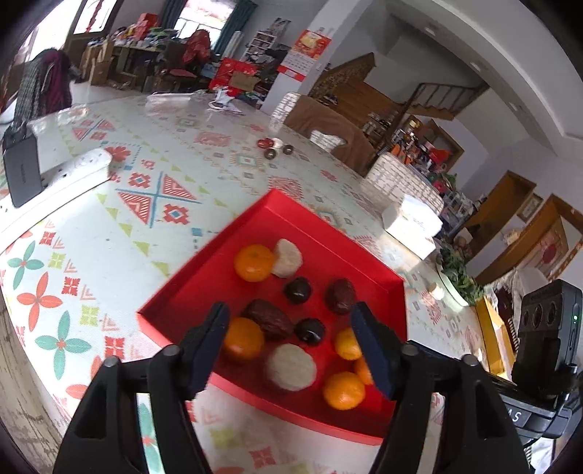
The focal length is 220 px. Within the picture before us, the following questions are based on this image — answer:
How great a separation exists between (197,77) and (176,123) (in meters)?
3.33

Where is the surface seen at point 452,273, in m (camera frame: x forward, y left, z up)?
(0.475, -0.424, -0.072)

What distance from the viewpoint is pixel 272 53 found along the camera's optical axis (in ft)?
6.69

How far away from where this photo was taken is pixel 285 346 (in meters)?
0.15

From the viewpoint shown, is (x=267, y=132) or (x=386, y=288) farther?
(x=267, y=132)

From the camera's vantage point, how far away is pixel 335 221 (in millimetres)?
397

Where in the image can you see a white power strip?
[62, 175]

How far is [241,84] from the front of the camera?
2.11 meters

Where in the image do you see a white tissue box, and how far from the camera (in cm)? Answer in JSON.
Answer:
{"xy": [412, 222], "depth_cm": 46.5}

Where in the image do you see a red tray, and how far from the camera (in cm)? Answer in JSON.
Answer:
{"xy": [204, 270], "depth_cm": 19.7}

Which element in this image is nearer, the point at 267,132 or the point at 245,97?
the point at 267,132

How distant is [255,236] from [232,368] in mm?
155

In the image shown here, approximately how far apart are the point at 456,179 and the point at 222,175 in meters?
5.30

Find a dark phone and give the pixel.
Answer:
(22, 171)

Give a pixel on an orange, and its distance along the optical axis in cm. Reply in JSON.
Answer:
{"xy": [243, 337], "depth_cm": 14.6}

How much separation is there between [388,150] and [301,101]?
6.369 ft

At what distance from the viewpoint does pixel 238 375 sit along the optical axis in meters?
0.15

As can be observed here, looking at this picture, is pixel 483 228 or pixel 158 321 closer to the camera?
pixel 158 321

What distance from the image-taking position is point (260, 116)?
2.233 ft

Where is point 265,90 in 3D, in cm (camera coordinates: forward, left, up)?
(230.6, 31.2, 193.0)

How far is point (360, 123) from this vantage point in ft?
10.52

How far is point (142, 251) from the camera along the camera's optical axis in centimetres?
17.8
